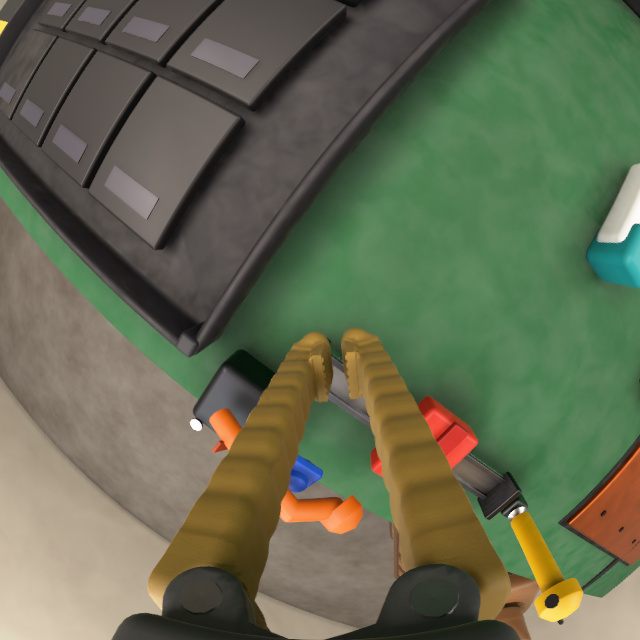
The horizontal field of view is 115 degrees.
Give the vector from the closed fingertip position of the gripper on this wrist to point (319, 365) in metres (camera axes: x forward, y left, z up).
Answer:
(-0.036, 0.013, 0.000)

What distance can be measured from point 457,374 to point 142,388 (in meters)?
1.368

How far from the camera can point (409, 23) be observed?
0.676 ft

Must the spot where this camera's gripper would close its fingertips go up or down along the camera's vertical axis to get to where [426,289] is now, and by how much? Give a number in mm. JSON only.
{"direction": "up", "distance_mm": 55}

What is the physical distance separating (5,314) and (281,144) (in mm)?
2190

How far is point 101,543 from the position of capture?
119.6 cm

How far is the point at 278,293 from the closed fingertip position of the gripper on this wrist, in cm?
8.9

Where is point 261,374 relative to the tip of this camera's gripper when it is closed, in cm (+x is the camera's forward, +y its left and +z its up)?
(4.3, 6.4, -1.9)

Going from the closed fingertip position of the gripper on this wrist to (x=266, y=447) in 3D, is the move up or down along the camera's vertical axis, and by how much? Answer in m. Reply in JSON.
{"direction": "down", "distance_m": 0.017}

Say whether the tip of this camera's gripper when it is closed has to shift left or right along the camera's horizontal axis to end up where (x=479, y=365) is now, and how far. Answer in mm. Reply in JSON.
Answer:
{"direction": "right", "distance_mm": 142}

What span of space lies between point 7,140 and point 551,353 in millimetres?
789

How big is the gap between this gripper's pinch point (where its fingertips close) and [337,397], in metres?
0.059

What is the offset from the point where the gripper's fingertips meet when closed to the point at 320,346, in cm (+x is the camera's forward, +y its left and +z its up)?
(-1.9, 1.2, 1.1)

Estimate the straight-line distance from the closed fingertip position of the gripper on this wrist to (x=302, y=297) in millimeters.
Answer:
76

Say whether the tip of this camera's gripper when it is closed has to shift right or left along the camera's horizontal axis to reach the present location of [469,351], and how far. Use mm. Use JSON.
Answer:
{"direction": "right", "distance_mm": 129}

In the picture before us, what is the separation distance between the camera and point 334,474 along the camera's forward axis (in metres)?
0.322

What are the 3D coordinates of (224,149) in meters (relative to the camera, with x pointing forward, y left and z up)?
(0.247, 0.085, 0.151)

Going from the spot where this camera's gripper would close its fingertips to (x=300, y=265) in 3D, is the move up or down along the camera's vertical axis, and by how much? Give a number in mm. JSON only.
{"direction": "up", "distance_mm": 76}

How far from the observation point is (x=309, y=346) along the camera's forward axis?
217mm

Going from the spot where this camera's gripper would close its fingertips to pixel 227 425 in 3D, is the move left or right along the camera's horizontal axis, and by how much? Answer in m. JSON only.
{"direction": "left", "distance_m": 0.084}
